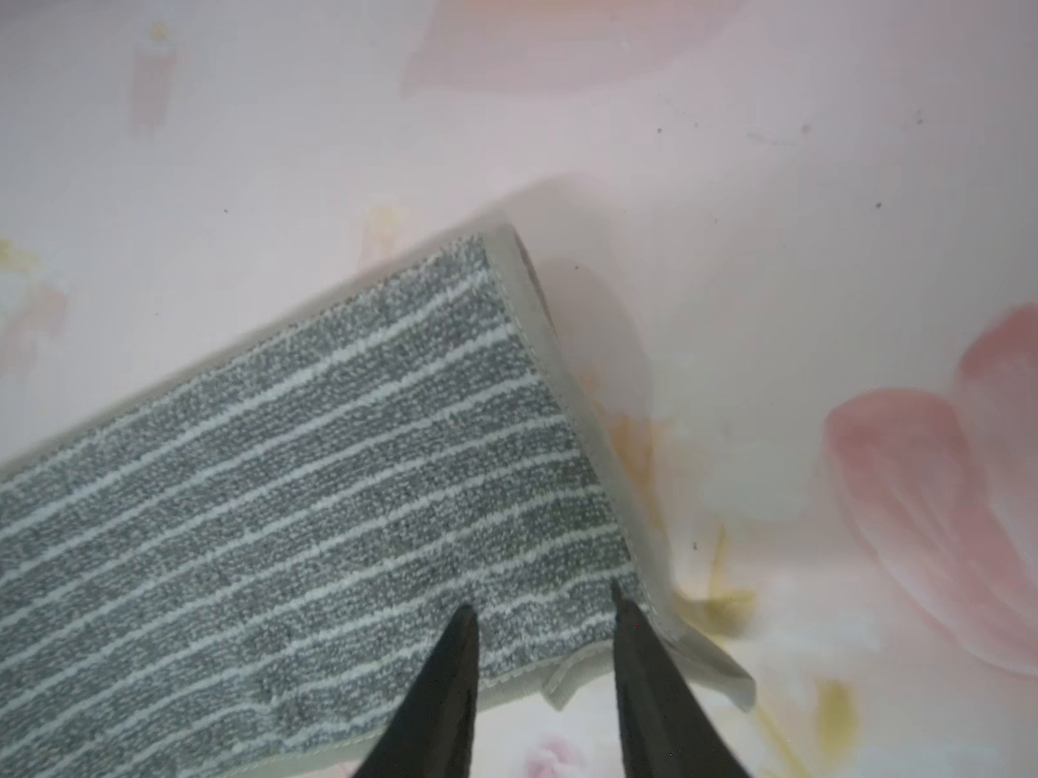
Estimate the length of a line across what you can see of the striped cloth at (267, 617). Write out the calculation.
Real span ≈ 12.4 cm
Opposite edges: (161, 393), (327, 744)
Apparent span = √((327 − 161)² + (744 − 393)²) = 388 px
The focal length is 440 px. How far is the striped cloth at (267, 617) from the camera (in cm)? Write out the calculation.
Depth = focal length × real span / apparent span = 440 × 12.4 / 388 = 14.1 cm
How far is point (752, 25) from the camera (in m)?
0.128
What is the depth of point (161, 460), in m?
0.149
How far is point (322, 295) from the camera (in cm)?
14.5
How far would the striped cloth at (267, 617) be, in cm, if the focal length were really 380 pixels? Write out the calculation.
Depth = focal length × real span / apparent span = 380 × 12.4 / 388 = 12.1 cm
